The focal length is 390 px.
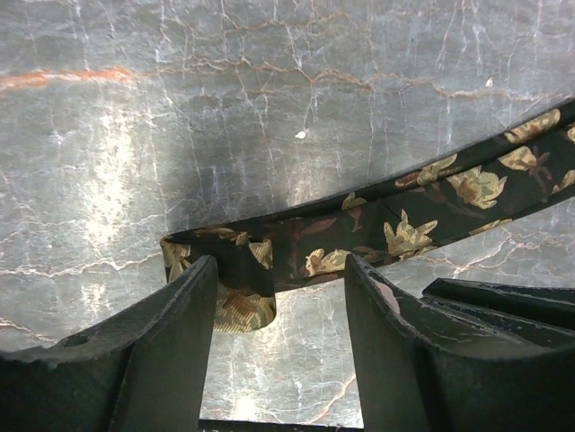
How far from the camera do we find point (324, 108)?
189mm

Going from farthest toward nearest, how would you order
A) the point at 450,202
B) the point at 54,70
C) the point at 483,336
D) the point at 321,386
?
the point at 321,386, the point at 450,202, the point at 54,70, the point at 483,336

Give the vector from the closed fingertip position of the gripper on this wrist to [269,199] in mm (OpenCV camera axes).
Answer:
(-6, -27, 43)

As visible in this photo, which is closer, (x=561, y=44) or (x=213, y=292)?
(x=213, y=292)

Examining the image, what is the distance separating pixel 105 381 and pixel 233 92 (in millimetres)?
146

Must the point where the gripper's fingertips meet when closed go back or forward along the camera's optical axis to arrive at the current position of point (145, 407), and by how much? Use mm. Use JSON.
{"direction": "back", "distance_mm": 77}

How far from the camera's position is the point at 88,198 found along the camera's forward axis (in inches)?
6.84

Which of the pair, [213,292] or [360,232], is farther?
[360,232]

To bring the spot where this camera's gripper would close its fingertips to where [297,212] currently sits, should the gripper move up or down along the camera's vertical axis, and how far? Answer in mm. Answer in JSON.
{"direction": "up", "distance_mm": 21}

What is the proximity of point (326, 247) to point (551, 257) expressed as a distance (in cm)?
15.5

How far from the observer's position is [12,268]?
17.3 centimetres

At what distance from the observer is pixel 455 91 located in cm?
20.2

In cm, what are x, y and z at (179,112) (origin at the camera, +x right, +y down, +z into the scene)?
(-4.9, -4.7, 17.4)

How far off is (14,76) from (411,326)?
177 mm

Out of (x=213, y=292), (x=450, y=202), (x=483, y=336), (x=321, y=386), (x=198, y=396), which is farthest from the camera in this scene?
(x=321, y=386)

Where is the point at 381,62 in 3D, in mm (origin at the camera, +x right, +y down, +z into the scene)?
(46, -75, 190)

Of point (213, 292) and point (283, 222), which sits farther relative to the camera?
point (283, 222)

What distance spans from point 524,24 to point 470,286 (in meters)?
0.14

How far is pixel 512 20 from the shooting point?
0.659 feet

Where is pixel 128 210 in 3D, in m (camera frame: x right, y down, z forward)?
(-0.074, -0.003, 0.179)

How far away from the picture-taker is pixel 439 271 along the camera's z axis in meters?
0.23

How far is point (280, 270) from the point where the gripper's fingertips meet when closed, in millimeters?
40

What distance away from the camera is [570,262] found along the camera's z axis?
0.25 m

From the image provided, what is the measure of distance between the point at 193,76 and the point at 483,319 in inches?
6.06

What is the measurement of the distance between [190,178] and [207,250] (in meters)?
0.04

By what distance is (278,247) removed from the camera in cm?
18.6

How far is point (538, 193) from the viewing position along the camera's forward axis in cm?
21.1
